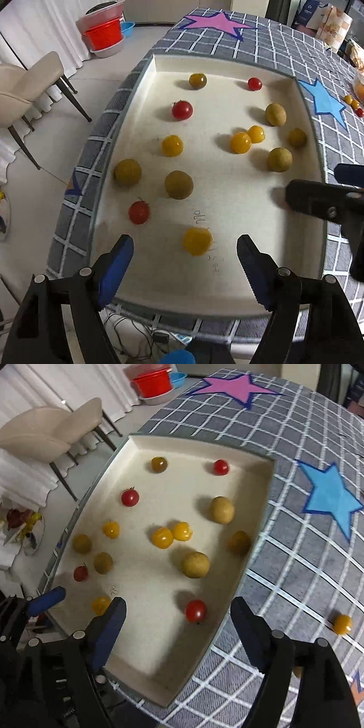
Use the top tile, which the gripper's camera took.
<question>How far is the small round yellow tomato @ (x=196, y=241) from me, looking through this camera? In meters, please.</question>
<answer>0.131 meters</answer>
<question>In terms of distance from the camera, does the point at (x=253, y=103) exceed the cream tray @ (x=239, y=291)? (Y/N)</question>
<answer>Y</answer>
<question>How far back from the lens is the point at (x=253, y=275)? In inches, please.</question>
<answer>3.0 inches</answer>
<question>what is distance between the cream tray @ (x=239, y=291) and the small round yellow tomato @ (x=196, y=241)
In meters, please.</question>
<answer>0.068 meters</answer>
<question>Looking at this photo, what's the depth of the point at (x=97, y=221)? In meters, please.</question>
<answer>0.130 meters</answer>
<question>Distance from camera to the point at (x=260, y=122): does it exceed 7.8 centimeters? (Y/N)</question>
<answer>Y</answer>
